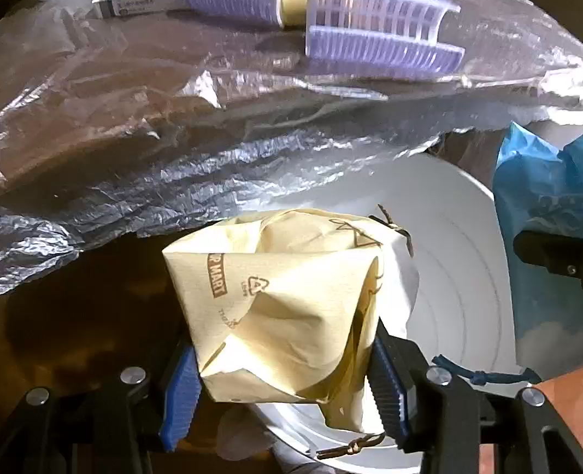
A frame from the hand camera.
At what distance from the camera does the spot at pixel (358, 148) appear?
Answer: 16.1 centimetres.
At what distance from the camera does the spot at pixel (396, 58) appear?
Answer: 12.7 centimetres.
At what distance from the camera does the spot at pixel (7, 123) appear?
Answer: 12.0 centimetres.
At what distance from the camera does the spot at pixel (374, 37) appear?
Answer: 11.7 centimetres.
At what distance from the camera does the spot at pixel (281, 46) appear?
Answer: 14.4 centimetres.
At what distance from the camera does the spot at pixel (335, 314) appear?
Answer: 8.6 centimetres.
